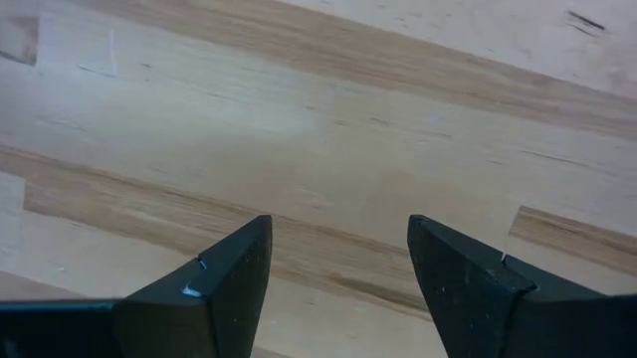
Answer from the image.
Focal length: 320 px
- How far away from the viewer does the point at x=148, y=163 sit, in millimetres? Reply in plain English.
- Roughly 123 millimeters from the viewpoint.
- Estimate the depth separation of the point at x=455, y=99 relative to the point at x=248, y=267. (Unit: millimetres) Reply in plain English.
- by 31 millimeters
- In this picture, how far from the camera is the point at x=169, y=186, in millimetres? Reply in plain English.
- I'd estimate 124 millimeters.
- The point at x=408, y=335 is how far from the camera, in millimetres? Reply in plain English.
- It's about 129 millimeters away.
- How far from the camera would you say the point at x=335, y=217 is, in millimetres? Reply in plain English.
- 121 millimeters from the camera.
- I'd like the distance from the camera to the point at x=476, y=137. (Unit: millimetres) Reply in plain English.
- Around 112 millimeters.
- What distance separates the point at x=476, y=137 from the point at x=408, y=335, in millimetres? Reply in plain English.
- About 81 millimeters.
